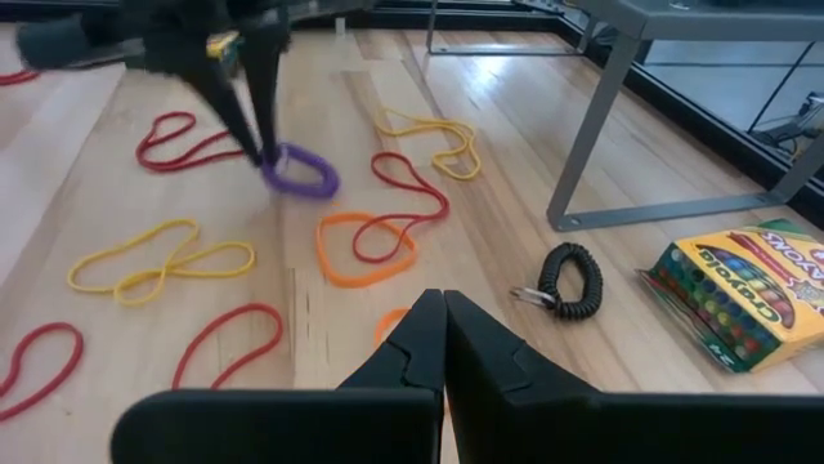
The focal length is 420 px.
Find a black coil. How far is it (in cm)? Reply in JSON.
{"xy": [580, 309], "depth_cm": 22.2}
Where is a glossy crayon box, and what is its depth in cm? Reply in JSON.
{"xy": [737, 279], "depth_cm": 22.4}
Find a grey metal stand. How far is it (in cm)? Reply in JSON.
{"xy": [594, 219], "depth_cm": 29.2}
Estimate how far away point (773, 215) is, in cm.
31.9
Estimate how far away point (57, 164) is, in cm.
28.3
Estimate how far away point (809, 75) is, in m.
3.103
